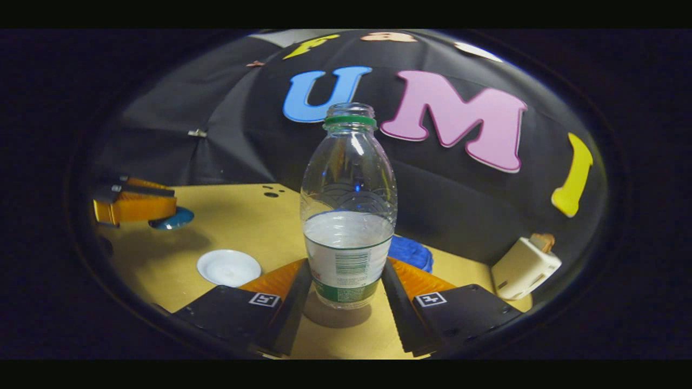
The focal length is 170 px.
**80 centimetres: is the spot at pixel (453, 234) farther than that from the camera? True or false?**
False

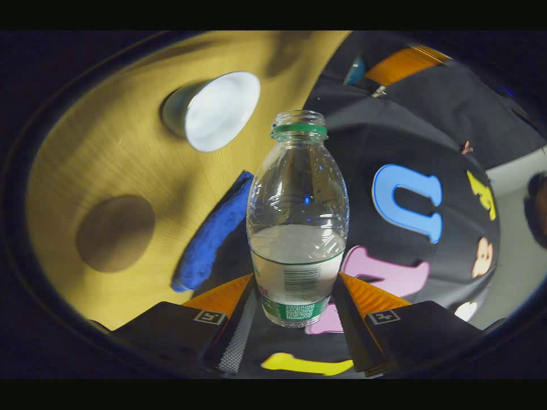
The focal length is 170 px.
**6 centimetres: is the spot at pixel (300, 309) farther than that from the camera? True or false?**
True

